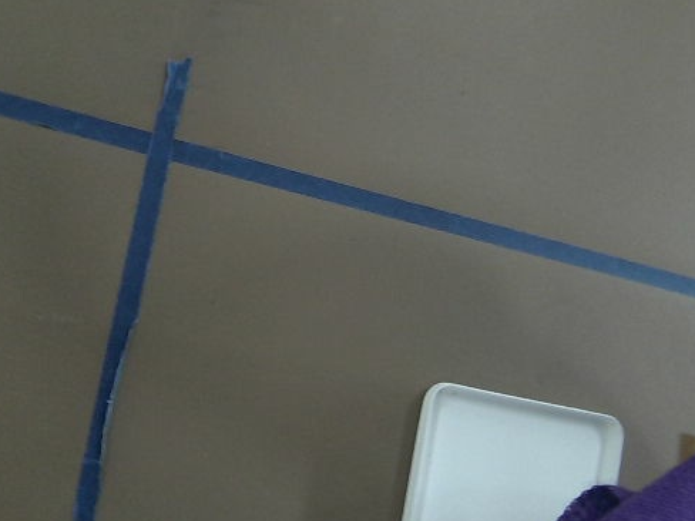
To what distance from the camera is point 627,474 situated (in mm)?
343

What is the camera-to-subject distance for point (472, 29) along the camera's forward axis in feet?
1.112

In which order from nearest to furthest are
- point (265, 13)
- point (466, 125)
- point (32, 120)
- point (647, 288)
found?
1. point (32, 120)
2. point (265, 13)
3. point (466, 125)
4. point (647, 288)

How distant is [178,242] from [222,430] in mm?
84

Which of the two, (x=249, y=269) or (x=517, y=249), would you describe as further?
(x=517, y=249)

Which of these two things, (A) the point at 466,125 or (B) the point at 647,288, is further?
(B) the point at 647,288

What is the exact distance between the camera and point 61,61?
0.279 meters

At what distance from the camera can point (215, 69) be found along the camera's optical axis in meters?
0.298

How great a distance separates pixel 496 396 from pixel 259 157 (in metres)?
0.161

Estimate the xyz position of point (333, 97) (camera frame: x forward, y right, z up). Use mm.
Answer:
(314, -6, 76)

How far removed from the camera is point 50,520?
0.261 m

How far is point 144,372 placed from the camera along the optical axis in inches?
10.93

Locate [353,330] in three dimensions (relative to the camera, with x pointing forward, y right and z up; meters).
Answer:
(0.307, 0.003, -0.033)

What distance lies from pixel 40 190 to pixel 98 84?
0.169 ft

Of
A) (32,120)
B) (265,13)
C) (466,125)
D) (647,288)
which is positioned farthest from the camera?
(647,288)

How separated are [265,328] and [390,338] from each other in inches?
2.36

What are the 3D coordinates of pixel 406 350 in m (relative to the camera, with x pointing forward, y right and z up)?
(0.314, 0.028, -0.043)

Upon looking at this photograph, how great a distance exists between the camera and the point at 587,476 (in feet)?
1.101

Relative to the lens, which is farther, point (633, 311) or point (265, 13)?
point (633, 311)

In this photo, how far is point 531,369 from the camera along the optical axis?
0.333 meters

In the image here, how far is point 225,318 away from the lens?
290 mm

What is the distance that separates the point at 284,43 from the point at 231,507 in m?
0.210

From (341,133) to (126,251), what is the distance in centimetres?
11.2
